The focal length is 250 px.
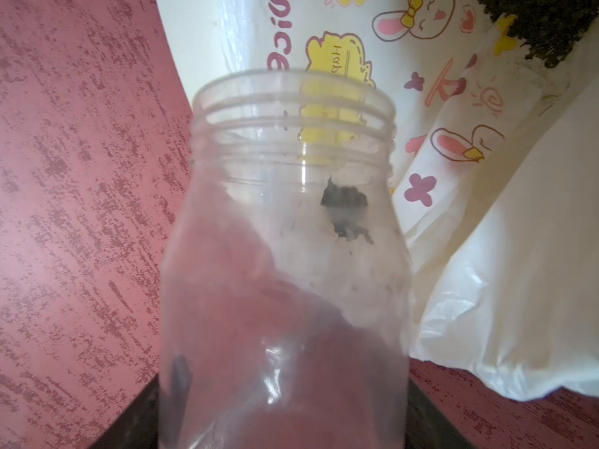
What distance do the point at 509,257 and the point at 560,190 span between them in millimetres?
38

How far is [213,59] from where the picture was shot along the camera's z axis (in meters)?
0.182

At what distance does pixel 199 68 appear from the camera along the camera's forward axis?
0.594ft

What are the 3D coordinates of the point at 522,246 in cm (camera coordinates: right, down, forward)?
(9.5, 0.9, 11.8)

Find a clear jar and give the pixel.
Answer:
(286, 240)

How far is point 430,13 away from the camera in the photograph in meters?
0.232

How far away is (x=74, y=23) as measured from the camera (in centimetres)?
29.2

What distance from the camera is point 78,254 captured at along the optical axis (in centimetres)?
33.6

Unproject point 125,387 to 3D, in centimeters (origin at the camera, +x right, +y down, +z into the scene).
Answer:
(-30.4, 26.6, 41.5)

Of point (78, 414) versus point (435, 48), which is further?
point (78, 414)

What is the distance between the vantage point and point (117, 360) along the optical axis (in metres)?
0.396

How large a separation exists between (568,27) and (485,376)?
25.8 centimetres

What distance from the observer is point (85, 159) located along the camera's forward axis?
0.323m

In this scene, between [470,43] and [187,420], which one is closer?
[187,420]

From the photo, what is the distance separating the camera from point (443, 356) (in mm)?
119

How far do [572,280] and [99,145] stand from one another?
459mm

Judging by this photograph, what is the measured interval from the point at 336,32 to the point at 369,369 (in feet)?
0.779

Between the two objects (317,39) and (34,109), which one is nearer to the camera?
(317,39)
